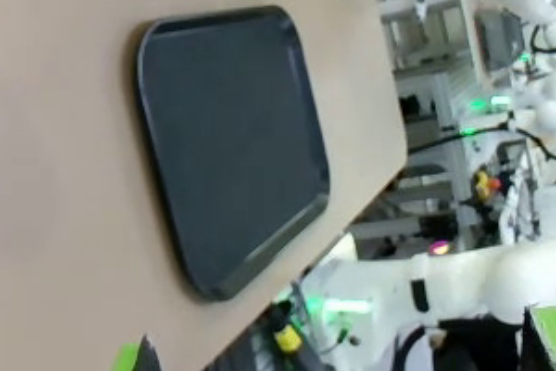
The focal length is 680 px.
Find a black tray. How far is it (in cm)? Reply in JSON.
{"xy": [227, 104], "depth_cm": 68.5}
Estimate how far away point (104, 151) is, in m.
0.508
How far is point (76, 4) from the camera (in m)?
0.506
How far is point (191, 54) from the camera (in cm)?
64.2
